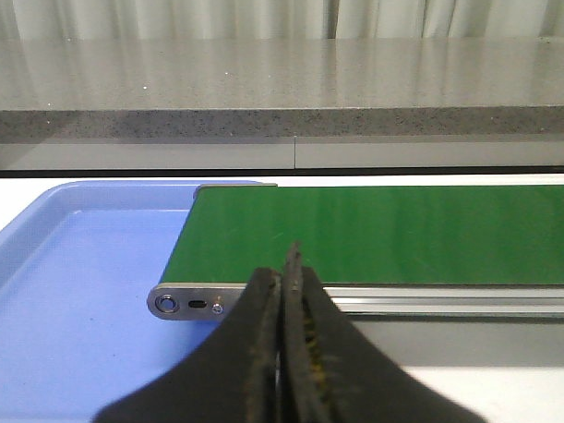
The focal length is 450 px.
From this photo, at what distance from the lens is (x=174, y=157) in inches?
24.24

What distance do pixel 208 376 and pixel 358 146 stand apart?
56.1 cm

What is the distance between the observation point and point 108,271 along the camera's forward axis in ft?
1.400

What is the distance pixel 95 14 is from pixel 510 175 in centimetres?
100.3

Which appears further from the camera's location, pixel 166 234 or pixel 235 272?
pixel 166 234

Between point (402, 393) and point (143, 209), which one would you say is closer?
point (402, 393)

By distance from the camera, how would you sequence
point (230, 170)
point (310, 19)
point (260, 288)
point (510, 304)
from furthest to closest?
point (310, 19), point (230, 170), point (510, 304), point (260, 288)

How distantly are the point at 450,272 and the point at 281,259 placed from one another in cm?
11.8

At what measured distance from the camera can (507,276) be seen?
0.307m

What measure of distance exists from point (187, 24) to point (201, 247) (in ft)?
3.044

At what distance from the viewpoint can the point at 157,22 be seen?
1.109m

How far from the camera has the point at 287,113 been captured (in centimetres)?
57.7

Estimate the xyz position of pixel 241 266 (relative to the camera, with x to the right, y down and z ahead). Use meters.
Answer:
(-0.029, 0.039, 0.322)

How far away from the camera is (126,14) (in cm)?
109.8

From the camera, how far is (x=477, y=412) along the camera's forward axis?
29.1cm

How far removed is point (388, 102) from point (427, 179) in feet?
0.379

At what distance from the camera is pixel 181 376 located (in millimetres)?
69

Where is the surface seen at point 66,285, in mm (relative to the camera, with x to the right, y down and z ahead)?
(-192, 66, 411)

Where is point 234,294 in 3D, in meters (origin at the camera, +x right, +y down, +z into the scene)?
(-0.032, 0.054, 0.302)

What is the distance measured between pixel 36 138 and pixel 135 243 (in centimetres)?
25.1

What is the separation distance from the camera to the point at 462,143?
602mm

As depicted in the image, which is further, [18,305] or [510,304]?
[18,305]

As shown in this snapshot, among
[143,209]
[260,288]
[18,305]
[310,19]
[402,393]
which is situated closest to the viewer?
[402,393]
